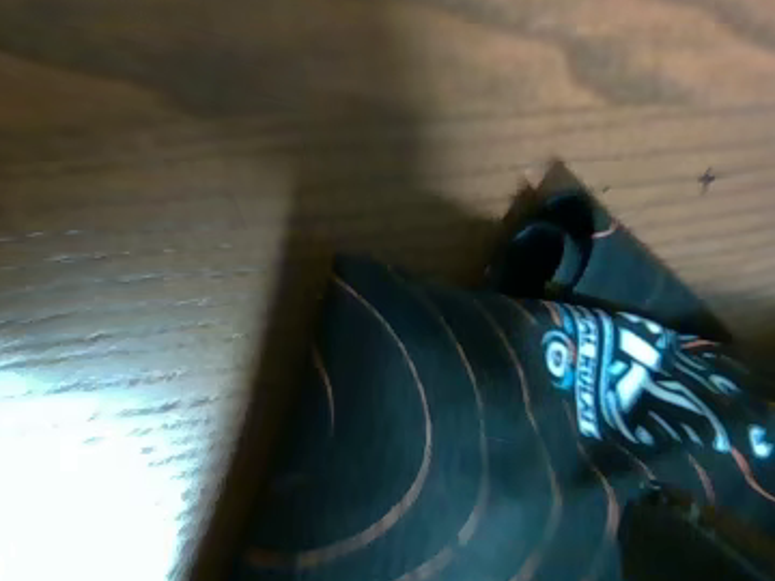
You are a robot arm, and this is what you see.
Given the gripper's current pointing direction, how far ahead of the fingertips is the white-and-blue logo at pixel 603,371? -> 4.7 cm.
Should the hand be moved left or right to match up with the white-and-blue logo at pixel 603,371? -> Pretty sure it's right.
